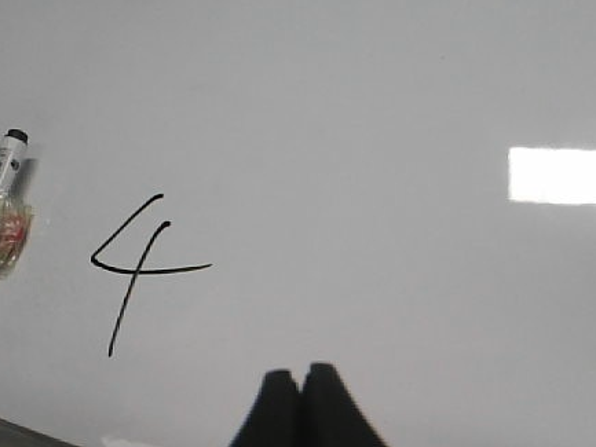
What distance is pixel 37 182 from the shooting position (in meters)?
0.470

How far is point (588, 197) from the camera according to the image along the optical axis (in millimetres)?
313

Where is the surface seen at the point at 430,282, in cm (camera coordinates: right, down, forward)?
(6.4, 2.9, 32.7)

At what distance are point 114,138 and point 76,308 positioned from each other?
0.395 feet

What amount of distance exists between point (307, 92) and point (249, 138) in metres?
0.044

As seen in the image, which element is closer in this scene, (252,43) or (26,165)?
(252,43)

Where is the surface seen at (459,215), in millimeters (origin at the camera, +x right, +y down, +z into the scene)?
(80, -4, 335)

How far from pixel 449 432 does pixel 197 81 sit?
274 mm

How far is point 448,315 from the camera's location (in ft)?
1.039

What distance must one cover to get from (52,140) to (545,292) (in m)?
0.348

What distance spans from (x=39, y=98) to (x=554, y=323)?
394 millimetres

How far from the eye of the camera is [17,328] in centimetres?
42.0

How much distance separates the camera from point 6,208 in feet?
1.481

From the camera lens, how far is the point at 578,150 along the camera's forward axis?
0.324 metres

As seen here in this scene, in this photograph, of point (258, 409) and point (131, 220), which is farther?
point (131, 220)

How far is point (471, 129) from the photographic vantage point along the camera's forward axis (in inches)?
13.84

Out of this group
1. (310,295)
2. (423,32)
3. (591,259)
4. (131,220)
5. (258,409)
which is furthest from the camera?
(131,220)

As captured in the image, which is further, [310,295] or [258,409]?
[310,295]

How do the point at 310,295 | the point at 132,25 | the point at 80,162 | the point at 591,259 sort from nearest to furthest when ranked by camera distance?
the point at 591,259 < the point at 310,295 < the point at 80,162 < the point at 132,25

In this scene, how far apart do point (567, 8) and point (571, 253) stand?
0.137 meters

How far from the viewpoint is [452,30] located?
0.381 meters

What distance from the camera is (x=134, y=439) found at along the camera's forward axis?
355 mm

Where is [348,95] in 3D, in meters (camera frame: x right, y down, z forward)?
(0.030, -0.074, 0.393)
